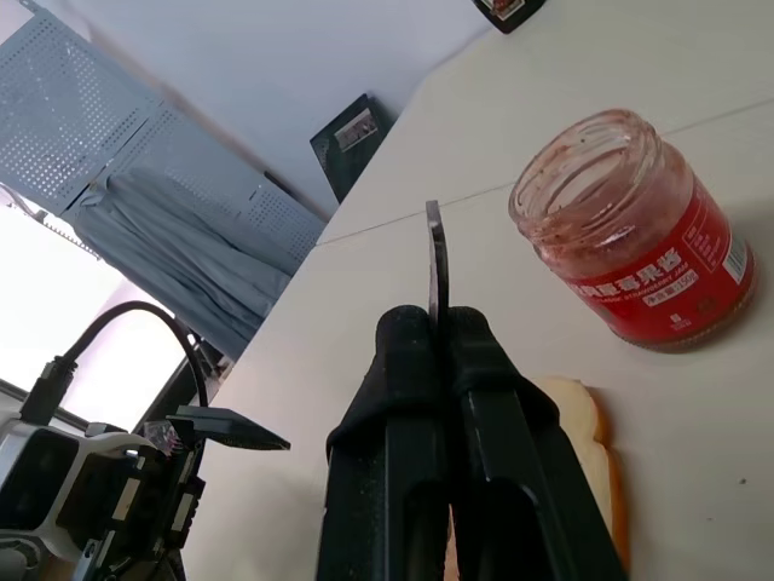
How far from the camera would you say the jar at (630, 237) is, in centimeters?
15.4 centimeters

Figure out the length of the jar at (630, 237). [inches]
3.6 inches

